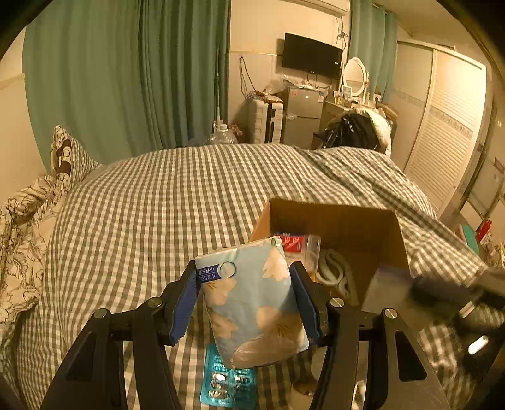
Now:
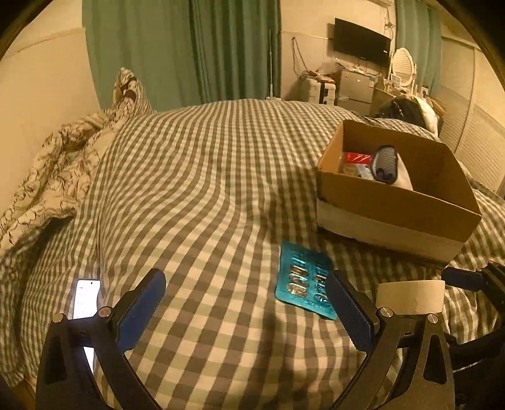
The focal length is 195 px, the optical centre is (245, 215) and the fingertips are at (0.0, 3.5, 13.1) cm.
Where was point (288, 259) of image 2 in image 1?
[211, 366]
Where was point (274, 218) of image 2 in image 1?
[201, 316]
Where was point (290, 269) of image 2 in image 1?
[212, 376]
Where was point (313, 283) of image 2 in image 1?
[233, 385]
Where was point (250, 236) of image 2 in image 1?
[178, 347]
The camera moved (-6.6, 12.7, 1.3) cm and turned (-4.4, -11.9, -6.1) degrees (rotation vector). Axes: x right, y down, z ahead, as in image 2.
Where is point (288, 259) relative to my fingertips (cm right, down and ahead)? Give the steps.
Match in image 1: (211, 366)
Lens distortion: too large to triangulate
Estimated depth ~ 20.0 cm
Right of the camera ~ 4.7 cm
Down from the camera ~ 4.7 cm
Offset = (right, down, depth) - fingertips = (4.7, 4.7, 20.0) - (0.0, 3.5, 13.1) = (4.7, 1.2, 6.9) cm
Would the fingertips close on that exact spot? no
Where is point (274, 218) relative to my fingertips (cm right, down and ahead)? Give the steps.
Match in image 1: (201, 316)
Lens distortion: too large to triangulate
Estimated depth ~ 27.7 cm
Right of the camera = (x - centre x) * depth / focal length = (274 - 245) * 27.7 / 195 = 4.1 cm
Down from the camera = (y - centre y) * depth / focal length = (218 - 215) * 27.7 / 195 = 0.4 cm
Offset = (right, down, depth) - fingertips = (4.1, 0.4, 27.7) - (0.0, 3.5, 13.1) = (4.1, -3.1, 14.6) cm
Would the fingertips close on that exact spot? no
